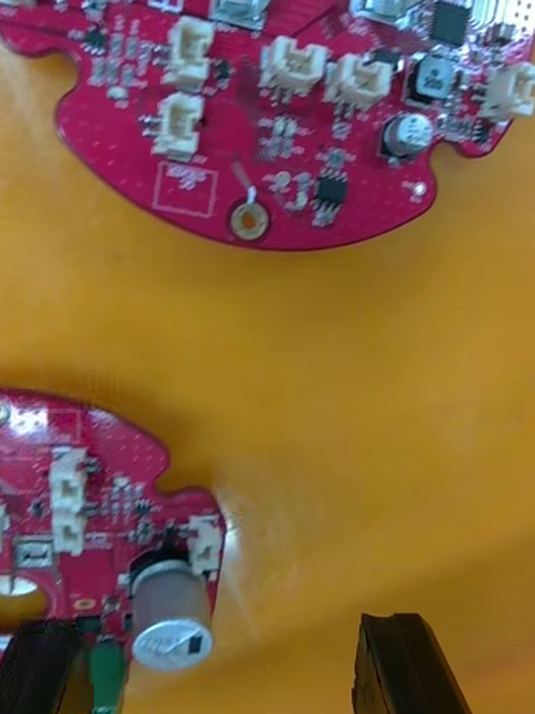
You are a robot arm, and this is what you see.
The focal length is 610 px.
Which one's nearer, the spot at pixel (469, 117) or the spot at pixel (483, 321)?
The spot at pixel (469, 117) is closer.

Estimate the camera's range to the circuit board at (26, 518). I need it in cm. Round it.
12 centimetres.

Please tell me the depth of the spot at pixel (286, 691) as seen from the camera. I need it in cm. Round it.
Close to 16 centimetres.

